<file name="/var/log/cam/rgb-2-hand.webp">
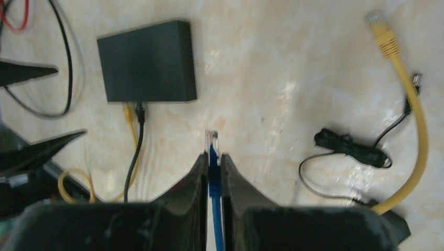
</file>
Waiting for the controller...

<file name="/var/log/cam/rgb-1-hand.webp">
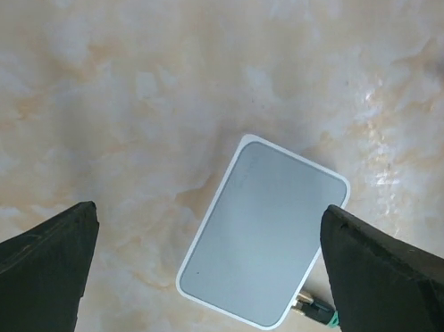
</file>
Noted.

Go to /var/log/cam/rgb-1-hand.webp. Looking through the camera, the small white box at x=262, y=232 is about 222 mm away.
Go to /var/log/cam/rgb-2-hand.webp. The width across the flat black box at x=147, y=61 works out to 96 mm.
